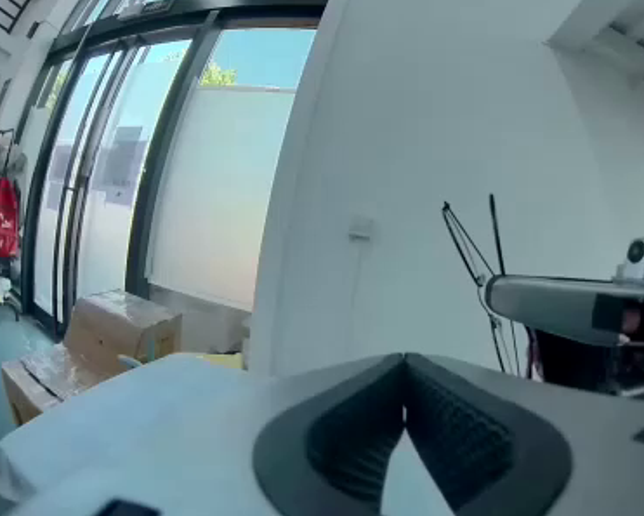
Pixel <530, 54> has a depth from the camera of 31 in.
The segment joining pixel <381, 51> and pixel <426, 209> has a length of 31 in.
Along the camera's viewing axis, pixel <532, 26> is 30 in out.
